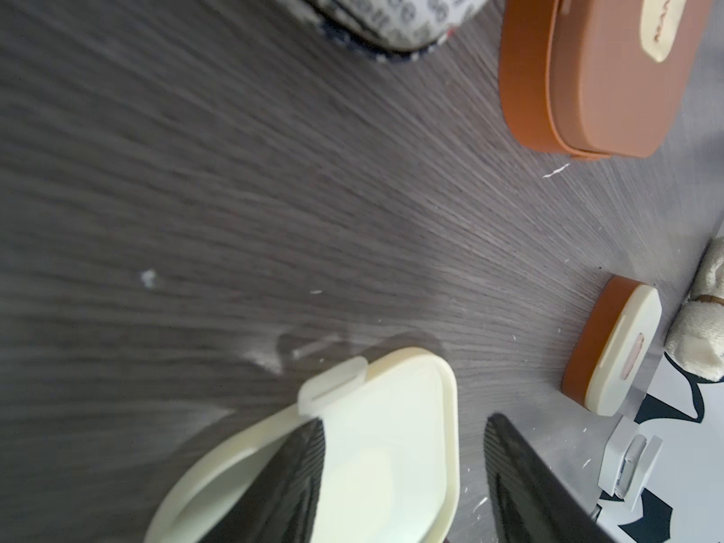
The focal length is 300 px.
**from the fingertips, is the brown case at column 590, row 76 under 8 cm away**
nope

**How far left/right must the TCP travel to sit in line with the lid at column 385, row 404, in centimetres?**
0.4 cm left

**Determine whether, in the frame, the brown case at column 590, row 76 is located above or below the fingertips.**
above

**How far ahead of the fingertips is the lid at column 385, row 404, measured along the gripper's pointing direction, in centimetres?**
around 1.7 cm

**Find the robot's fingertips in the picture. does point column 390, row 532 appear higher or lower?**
lower

